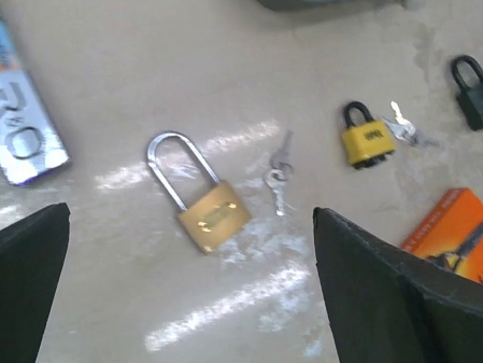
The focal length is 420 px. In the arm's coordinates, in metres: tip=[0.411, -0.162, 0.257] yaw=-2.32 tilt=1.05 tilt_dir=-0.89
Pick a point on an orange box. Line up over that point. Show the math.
Orange box: at (457, 237)
Spot straight below the gripper: (137, 222)
Gap right in the image ≈ 0.333 m
Gap up in the image ≈ -0.017 m
Image right, in the arm's axes = (cos(yaw), sin(yaw)) = (cos(-2.32), sin(-2.32)) = (-0.681, -0.732)
Image up, in the arm's axes = (-sin(yaw), cos(yaw)) = (0.732, -0.681)
Move = gap right × image right + gap up × image up = 0.333 × (-0.681, -0.732) + (-0.017) × (0.732, -0.681) = (-0.239, -0.232) m
New position = tip + move = (0.411, -0.162) + (-0.239, -0.232) = (0.172, -0.394) m
Distance to move = √((-0.239)² + (-0.232)²) = 0.333 m
Lined up before moving (within 0.02 m)? 0.333 ≥ 0.02, so no
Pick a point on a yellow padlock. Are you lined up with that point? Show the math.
Yellow padlock: at (369, 143)
Spot straight below the gripper: (137, 222)
Gap right in the image ≈ 0.226 m
Gap up in the image ≈ 0.077 m
Image right, in the arm's axes = (cos(yaw), sin(yaw)) = (cos(-2.32), sin(-2.32)) = (-0.681, -0.732)
Image up, in the arm's axes = (-sin(yaw), cos(yaw)) = (0.732, -0.681)
Move = gap right × image right + gap up × image up = 0.226 × (-0.681, -0.732) + 0.077 × (0.732, -0.681) = (-0.098, -0.218) m
New position = tip + move = (0.411, -0.162) + (-0.098, -0.218) = (0.313, -0.380) m
Distance to move = √((-0.098)² + (-0.218)²) = 0.239 m
Lined up (within 0.02 m)? 0.239 ≥ 0.02, so no
